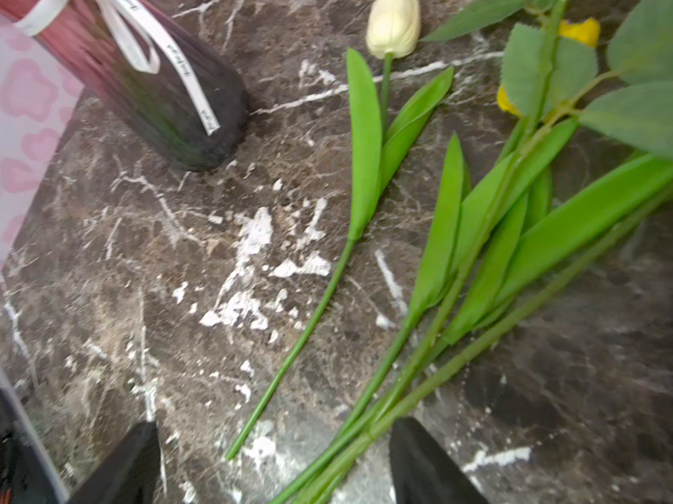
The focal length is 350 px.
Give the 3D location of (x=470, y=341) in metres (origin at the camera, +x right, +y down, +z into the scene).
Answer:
(0.068, 0.044, 0.205)

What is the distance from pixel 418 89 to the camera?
259 mm

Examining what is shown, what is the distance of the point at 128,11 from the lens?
20.2 cm

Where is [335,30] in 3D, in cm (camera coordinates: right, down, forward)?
(-0.3, -18.1, 30.7)

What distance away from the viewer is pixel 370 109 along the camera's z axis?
0.23 m

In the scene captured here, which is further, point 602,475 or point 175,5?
point 175,5

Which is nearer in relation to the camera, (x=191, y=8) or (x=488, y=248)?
(x=488, y=248)

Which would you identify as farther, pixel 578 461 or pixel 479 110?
pixel 479 110

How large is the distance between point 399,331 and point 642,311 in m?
0.10

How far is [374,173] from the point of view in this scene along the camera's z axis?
0.23 metres

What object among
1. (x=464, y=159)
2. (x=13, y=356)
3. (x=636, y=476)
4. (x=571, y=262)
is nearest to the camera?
(x=636, y=476)

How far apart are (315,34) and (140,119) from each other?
0.563 ft

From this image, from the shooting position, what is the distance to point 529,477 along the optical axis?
0.598 feet

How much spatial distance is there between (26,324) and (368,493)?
469 mm

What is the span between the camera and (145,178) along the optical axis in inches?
14.50

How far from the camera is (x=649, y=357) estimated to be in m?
0.18

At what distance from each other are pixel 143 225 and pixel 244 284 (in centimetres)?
16.3

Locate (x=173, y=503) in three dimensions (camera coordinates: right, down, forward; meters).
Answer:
(-0.122, 0.175, 0.247)

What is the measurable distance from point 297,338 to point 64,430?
0.28m

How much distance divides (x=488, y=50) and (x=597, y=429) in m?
0.20

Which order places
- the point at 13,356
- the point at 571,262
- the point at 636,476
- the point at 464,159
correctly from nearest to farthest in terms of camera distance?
the point at 636,476 → the point at 571,262 → the point at 464,159 → the point at 13,356

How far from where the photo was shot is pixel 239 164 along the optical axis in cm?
31.1

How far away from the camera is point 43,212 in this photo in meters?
0.46
